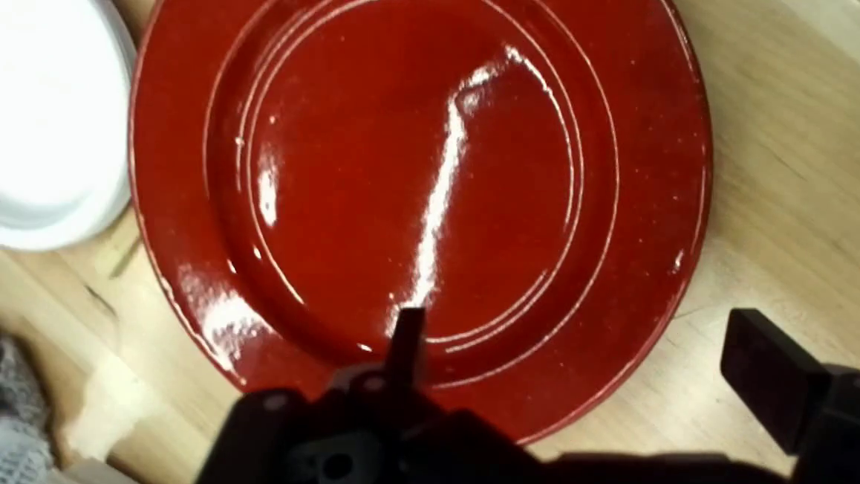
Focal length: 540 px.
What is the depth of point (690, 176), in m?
0.21
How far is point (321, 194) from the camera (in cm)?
25.9
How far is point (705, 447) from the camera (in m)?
0.24
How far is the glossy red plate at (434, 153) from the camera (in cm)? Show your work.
Real span ≈ 25.7 cm
Edge pixels: (139, 220), (705, 220)
Apparent span = 705 − 139 = 566 px
Distance from the camera = focal length × real span / apparent span = 540 × 25.7 / 566 = 24.5 cm
